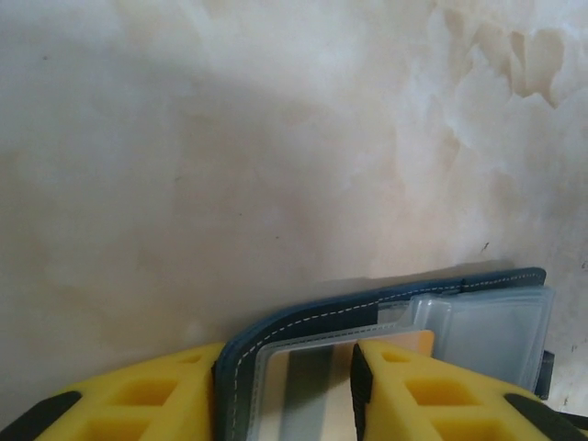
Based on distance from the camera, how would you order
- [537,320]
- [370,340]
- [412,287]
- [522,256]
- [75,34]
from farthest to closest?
[522,256]
[537,320]
[412,287]
[370,340]
[75,34]

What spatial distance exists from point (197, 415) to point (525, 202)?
154mm

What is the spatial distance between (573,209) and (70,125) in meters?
0.216

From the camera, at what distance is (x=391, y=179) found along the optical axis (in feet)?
0.360

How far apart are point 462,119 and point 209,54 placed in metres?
0.088

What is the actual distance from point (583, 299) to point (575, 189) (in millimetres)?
78

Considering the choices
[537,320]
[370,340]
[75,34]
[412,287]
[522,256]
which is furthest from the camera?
[522,256]

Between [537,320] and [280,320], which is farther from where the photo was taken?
[537,320]

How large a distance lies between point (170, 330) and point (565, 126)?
7.14 inches

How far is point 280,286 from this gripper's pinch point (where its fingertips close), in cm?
1.8

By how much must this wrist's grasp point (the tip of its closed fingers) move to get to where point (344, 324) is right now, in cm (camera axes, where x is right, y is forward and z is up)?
(1.5, 0.7, 0.6)

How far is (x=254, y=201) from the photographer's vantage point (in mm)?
87

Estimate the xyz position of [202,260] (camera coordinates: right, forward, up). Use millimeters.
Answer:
(-20, 84, -9)

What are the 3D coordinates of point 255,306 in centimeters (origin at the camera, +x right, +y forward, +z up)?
(-0.8, 9.4, -2.1)

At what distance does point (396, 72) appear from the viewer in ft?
0.335

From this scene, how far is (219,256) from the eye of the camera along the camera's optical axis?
0.280 feet

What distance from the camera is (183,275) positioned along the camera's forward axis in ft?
0.269

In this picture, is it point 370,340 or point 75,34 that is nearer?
point 75,34

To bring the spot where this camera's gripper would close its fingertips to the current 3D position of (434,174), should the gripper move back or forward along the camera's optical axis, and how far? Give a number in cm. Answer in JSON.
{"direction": "forward", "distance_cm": 2.6}

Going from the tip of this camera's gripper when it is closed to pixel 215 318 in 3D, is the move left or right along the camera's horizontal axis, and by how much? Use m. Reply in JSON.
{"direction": "left", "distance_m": 0.019}

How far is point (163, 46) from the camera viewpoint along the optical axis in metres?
0.070

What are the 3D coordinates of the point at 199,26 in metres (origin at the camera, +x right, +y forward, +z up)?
(-0.018, 0.073, 0.040)

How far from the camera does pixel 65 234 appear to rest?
6.8cm

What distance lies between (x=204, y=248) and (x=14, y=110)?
0.142 feet

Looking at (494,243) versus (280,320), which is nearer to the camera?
(280,320)

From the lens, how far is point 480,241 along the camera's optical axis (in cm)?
14.2

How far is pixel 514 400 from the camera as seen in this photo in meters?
0.061
